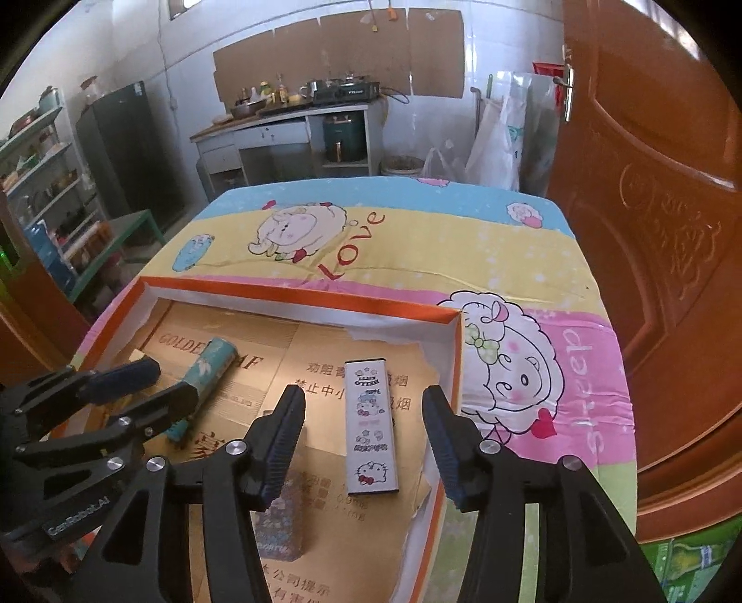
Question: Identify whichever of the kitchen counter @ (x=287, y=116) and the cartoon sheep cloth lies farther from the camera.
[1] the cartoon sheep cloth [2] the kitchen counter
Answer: 2

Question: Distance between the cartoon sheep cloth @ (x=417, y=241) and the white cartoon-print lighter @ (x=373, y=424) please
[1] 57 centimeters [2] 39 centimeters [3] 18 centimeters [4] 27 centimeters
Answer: 3

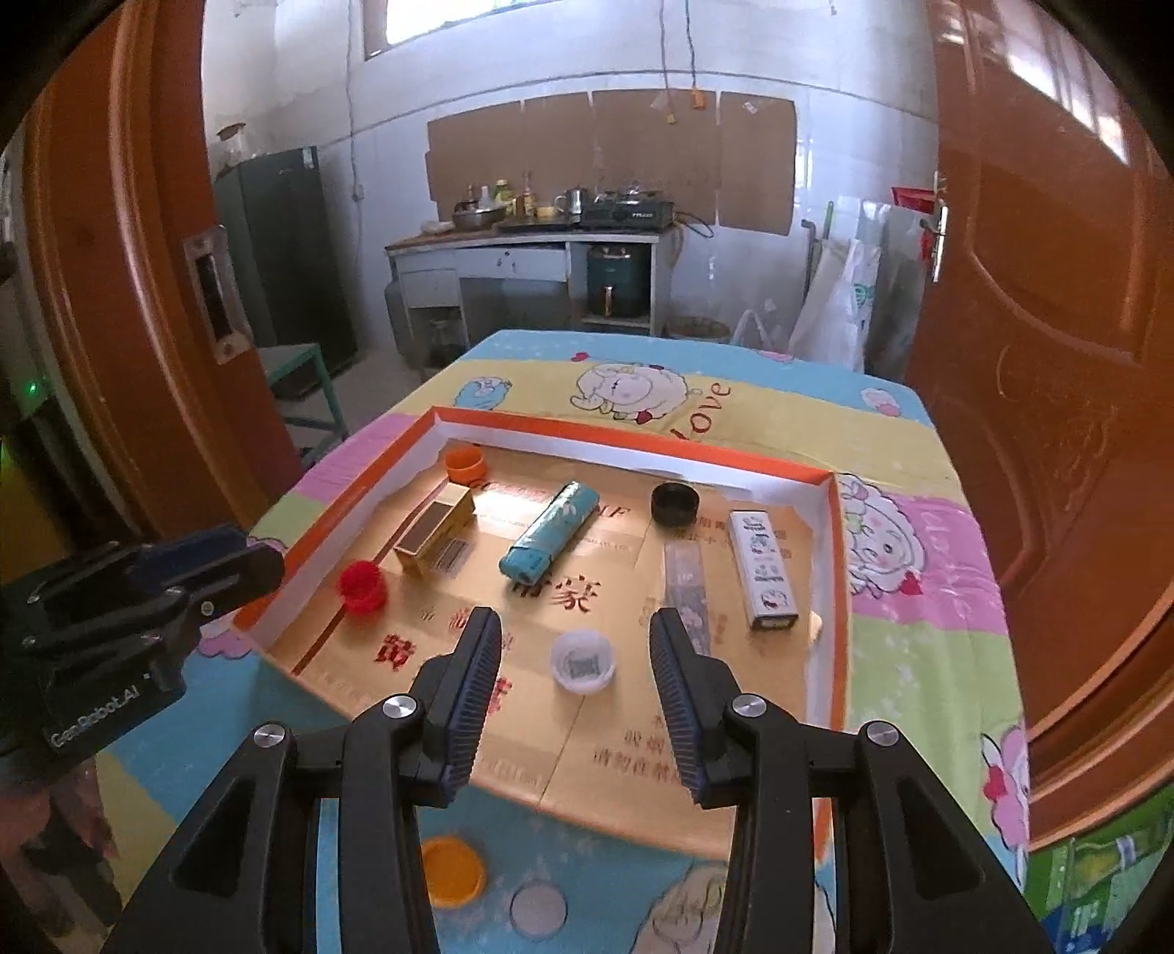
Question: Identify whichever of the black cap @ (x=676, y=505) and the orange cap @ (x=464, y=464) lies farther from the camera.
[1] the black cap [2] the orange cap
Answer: 2

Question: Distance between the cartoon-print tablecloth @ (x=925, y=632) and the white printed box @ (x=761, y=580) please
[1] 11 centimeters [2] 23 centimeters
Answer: 1

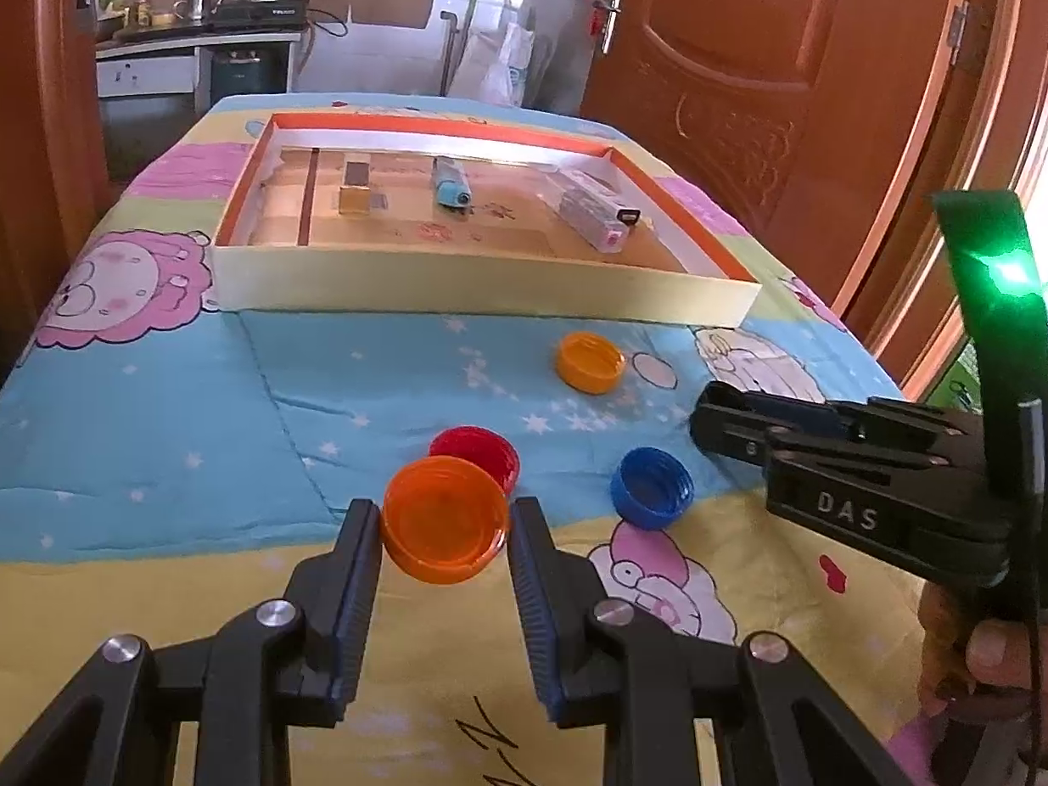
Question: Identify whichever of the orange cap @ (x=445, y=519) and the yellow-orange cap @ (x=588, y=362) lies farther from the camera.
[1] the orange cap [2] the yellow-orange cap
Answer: 2

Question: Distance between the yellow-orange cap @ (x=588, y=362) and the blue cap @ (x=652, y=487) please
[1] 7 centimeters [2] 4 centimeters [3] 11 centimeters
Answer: 1

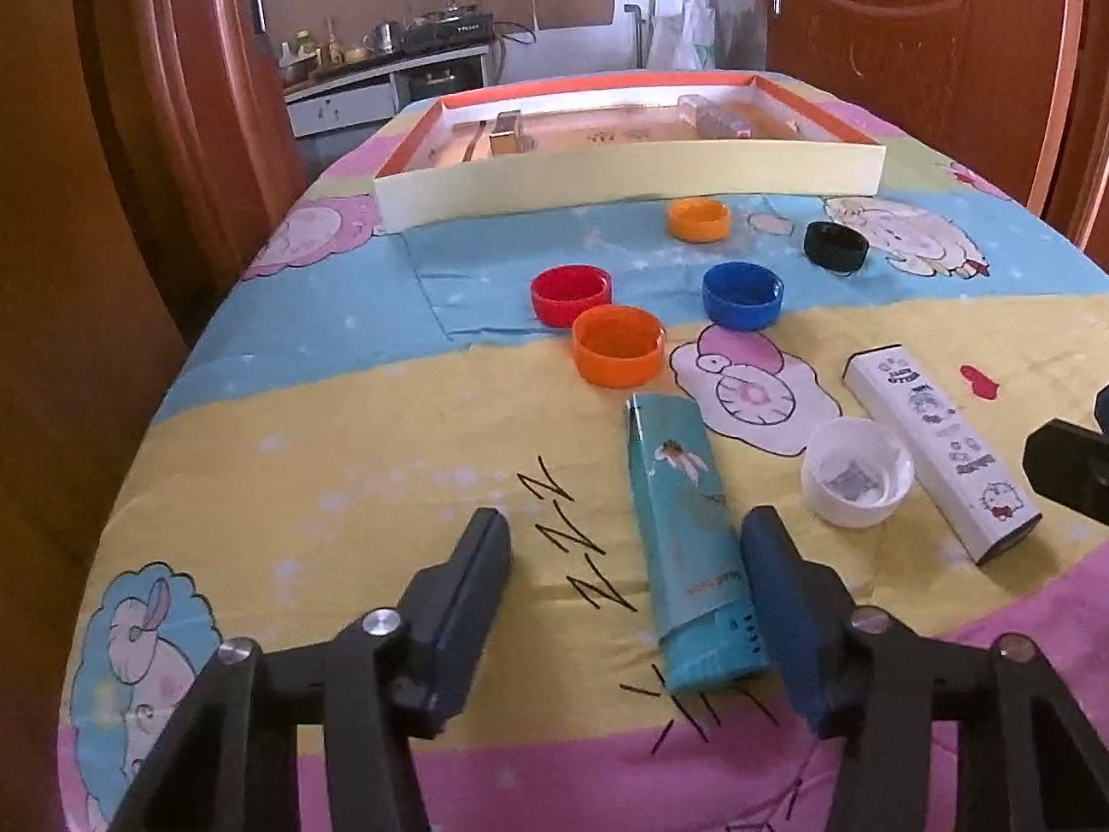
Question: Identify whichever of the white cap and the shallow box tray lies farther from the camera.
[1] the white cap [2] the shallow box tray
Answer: 2

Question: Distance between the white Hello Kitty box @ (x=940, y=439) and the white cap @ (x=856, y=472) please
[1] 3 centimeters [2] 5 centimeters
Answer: 1

